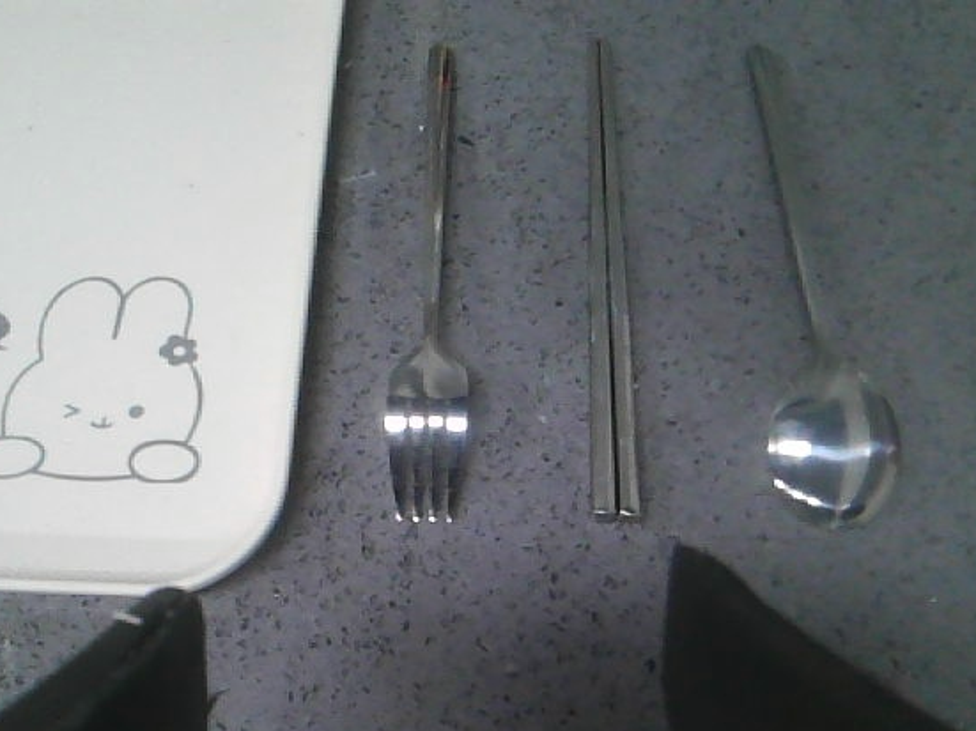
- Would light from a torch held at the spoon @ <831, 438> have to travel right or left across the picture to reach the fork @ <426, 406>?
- Left
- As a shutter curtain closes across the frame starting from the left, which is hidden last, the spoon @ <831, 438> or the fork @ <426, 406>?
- The spoon
